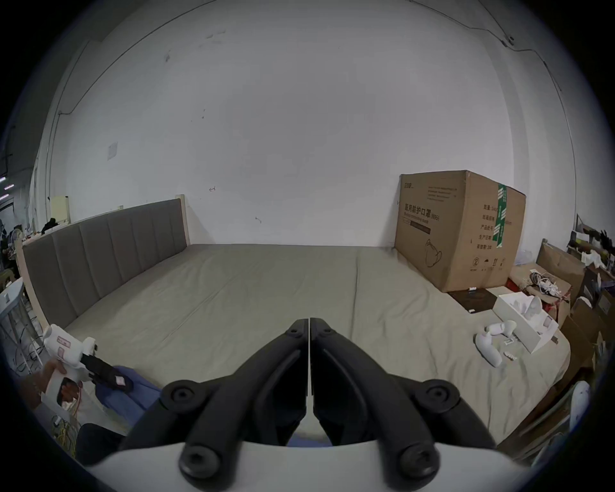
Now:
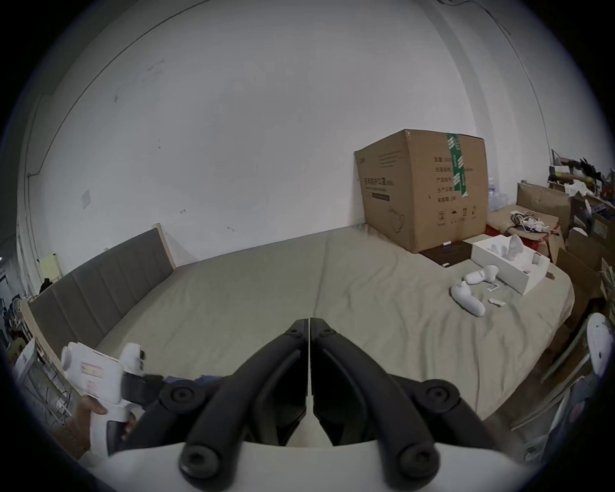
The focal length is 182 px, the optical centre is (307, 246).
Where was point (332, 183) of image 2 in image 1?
[373, 200]
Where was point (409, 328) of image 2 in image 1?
[439, 367]
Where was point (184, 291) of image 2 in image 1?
[197, 273]
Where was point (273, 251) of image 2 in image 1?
[299, 254]
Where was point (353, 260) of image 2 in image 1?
[385, 285]
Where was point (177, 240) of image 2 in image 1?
[199, 216]
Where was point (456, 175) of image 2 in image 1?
[497, 226]
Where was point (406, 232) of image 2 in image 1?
[439, 269]
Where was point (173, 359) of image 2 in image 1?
[179, 354]
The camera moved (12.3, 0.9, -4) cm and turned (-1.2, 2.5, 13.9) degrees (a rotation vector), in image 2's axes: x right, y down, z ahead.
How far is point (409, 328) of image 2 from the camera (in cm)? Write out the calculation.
Same point in image 1: (439, 367)
Lens distortion: too large to triangulate
Depth ≈ 35.4 cm
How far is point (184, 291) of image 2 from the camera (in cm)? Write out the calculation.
Same point in image 1: (197, 273)
Lens distortion: too large to triangulate
Depth ≈ 77.2 cm
